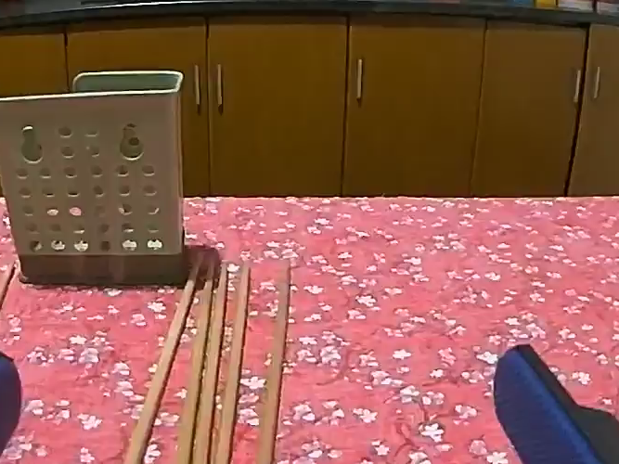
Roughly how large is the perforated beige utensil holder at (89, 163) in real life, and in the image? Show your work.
Physical size ≈ 15.8 cm
Edge pixels: (83, 73), (89, 285)
Size in the image = √((89 − 83)² + (285 − 73)²) = 212 px
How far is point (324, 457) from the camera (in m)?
0.26
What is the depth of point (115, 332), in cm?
35.2
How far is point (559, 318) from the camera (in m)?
0.36
